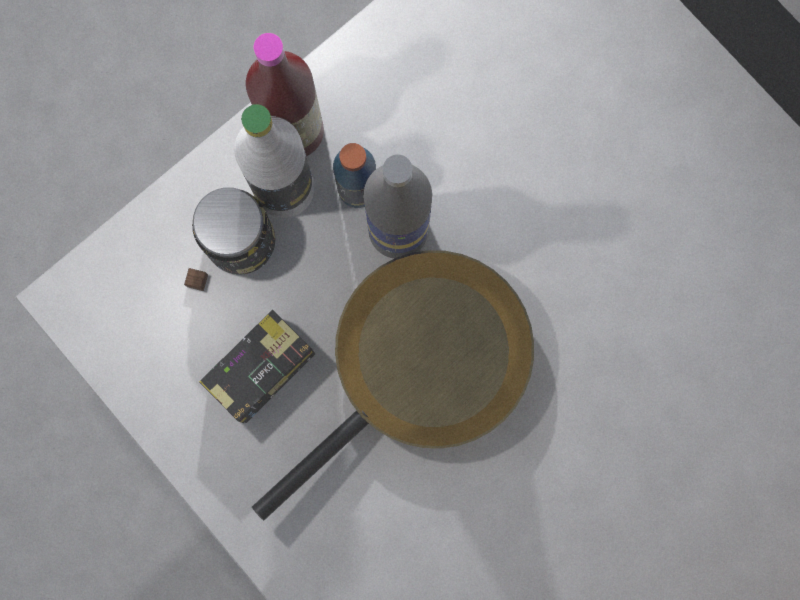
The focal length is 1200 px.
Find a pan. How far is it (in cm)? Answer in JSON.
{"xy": [424, 358], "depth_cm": 148.8}
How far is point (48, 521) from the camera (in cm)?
227.1
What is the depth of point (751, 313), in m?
1.500
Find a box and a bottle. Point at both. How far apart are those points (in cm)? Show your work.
Box: pixel (257, 367), depth ≈ 141.9 cm
Bottle: pixel (285, 89), depth ≈ 131.2 cm
Gap in the image plane ≈ 31.2 cm
Depth gap = 141.9 - 131.2 = 10.7 cm
Distance = √(gap in the image plane² + depth gap²) = √(31.2² + 10.7²) = 33.0 cm
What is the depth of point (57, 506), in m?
2.275
